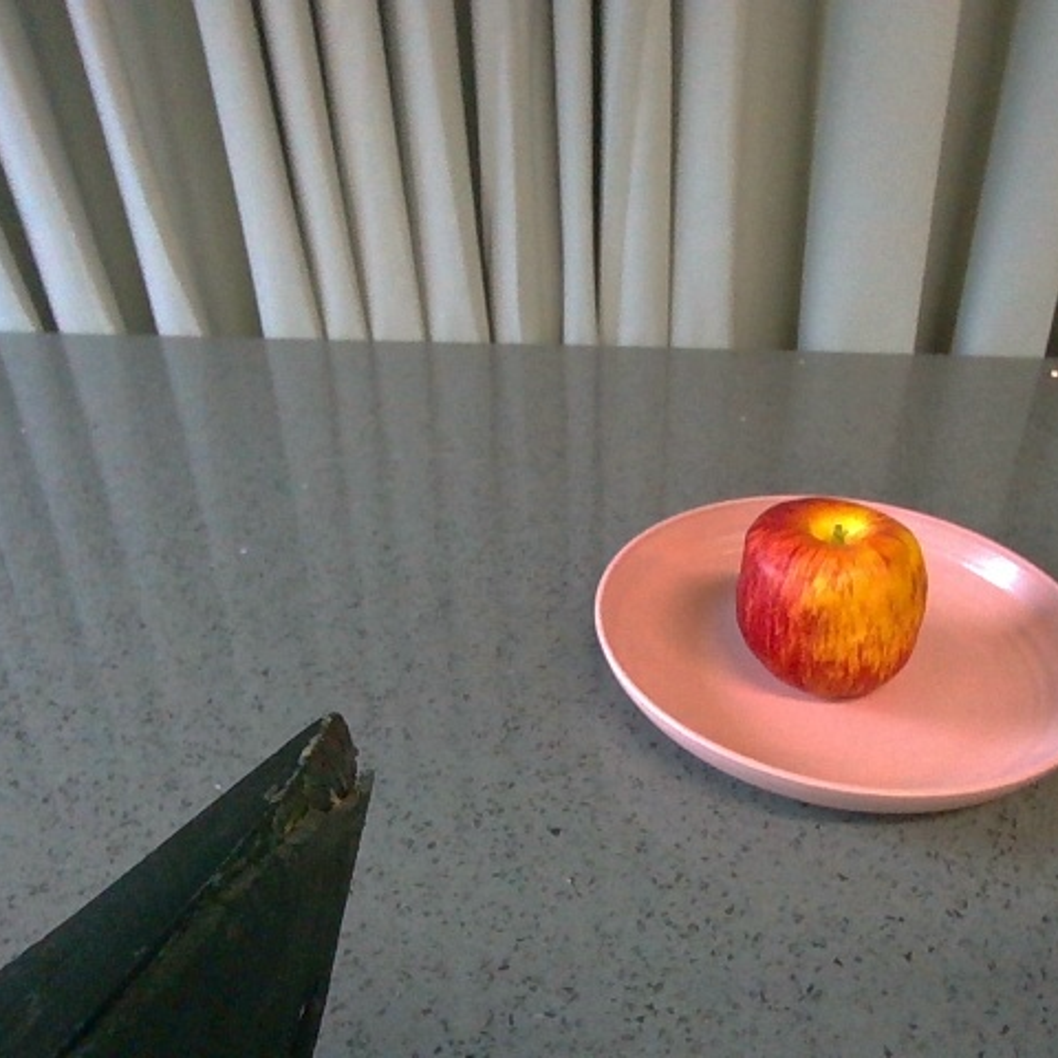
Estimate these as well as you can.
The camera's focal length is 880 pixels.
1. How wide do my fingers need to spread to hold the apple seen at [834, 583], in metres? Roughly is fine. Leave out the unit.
0.06
